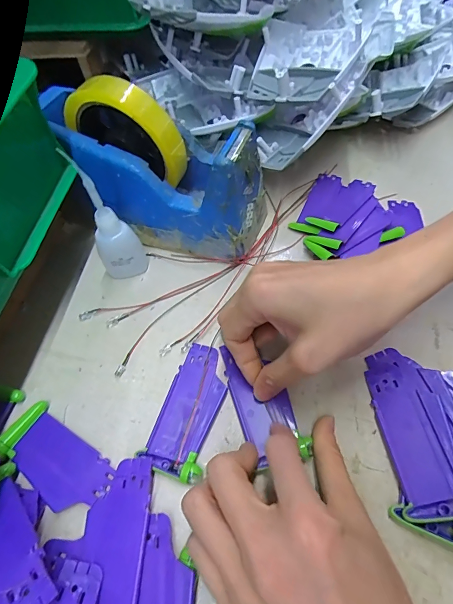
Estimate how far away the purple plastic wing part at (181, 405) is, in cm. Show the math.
Opposite edges: (216, 349), (156, 470)
Real size ≈ 9.2 cm
Apparent size = √((216 - 156)² + (470 - 349)²) = 135 px
Focal length ≈ 360 px
Depth = focal length · real size / apparent size = 360 · 9.2 / 135 = 24.5 cm
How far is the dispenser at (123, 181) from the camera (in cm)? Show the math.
Opposite edges: (49, 127), (261, 168)
Real size ≈ 17.9 cm
Apparent size = √((261 - 49)² + (168 - 127)²) = 216 px
Depth = focal length · real size / apparent size = 360 · 17.9 / 216 = 29.8 cm
